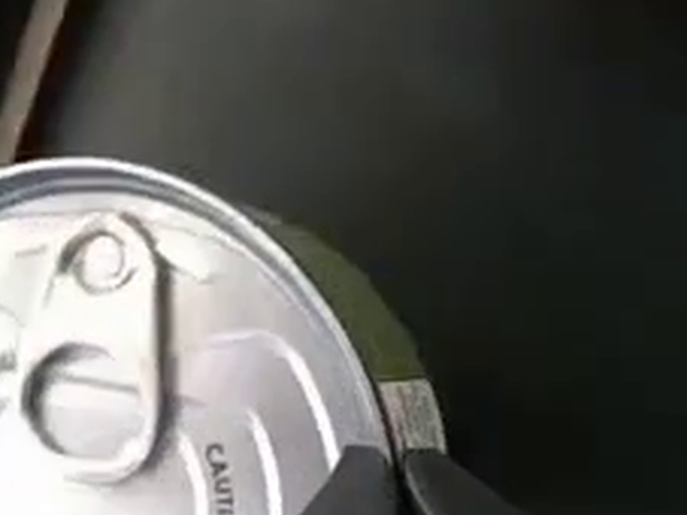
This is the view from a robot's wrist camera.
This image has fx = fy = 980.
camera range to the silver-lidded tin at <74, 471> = 4 in
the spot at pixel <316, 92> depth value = 5 in
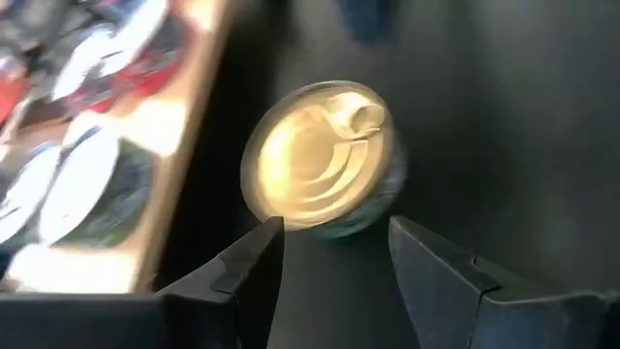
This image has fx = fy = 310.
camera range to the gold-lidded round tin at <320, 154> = 6 in
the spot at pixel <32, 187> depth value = 10 in
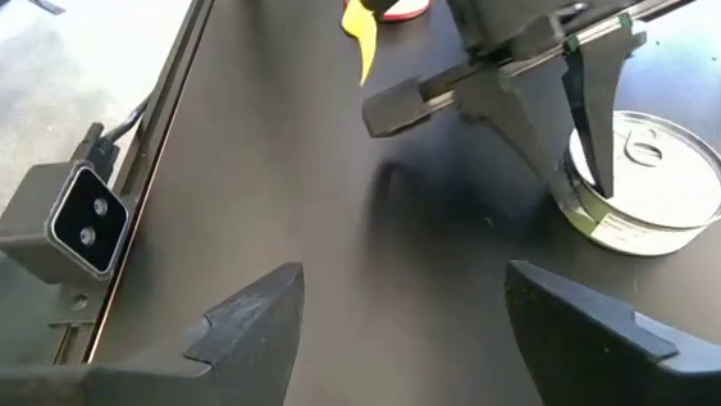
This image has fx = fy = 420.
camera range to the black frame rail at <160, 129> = 12 in
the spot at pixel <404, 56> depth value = 13 in
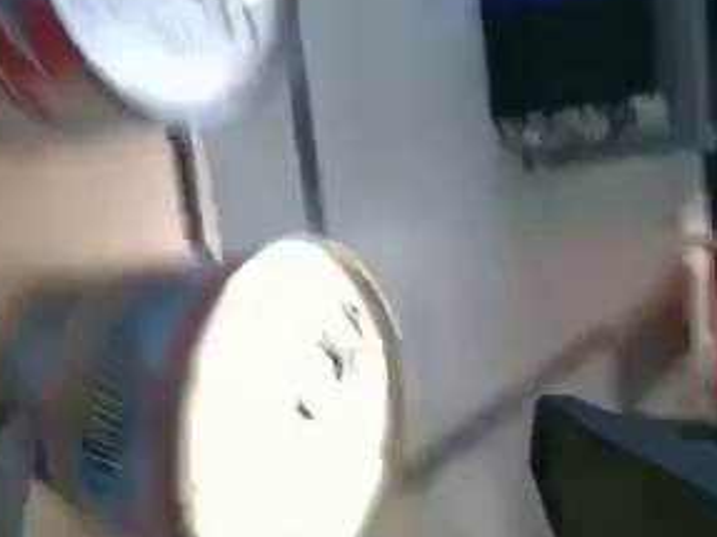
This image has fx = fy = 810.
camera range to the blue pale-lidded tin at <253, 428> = 6 in
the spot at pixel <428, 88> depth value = 95 in
